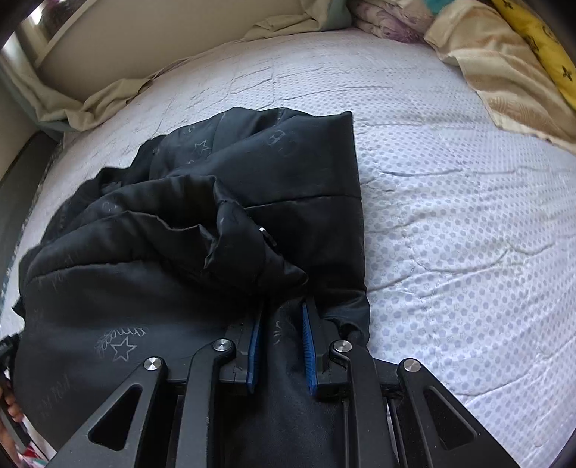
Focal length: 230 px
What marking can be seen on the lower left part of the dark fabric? There is a small outlined star with further light marks above it.
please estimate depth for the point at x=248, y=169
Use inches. 4.8
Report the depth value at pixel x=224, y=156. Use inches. 5.1
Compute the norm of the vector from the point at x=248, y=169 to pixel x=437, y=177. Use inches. 5.2
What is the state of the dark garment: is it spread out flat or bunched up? Bunched up and wrinkled
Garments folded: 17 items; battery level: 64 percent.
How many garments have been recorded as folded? 17 items
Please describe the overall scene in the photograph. A dark, shiny piece of fabric lies creased on a white, textured padded surface, with the black jaws of a gripper reaching towards it from the bottom of the image. Beige and patterned fabrics, including a yellow one, are visible along the upper edges. Part of a hand appears to be visible at the lower left.
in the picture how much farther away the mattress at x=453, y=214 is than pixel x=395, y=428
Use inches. 3.0
